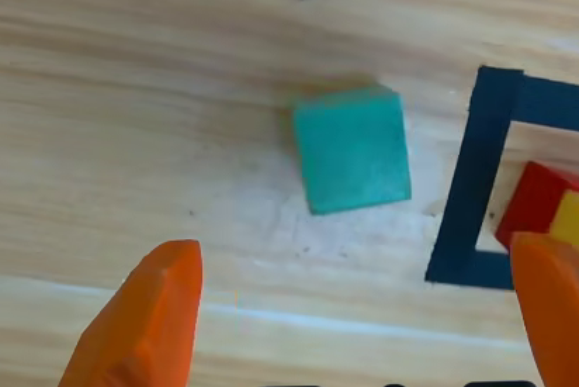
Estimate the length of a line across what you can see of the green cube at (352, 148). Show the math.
True size ~ 4.0 cm
Endpoints: (299, 159), (405, 139)
Apparent size = sqrt((405 - 299)**2 + (159 - 139)**2) = 108 px
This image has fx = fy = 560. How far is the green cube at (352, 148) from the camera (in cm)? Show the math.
Distance from the camera = focal length * true size / apparent size = 560 * 4.0 / 108 = 20.7 cm
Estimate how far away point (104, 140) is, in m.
0.23
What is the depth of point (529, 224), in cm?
24.0
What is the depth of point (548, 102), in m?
0.24
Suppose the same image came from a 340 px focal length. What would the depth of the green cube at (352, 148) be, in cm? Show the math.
Distance from the camera = focal length * true size / apparent size = 340 * 4.0 / 108 = 12.6 cm
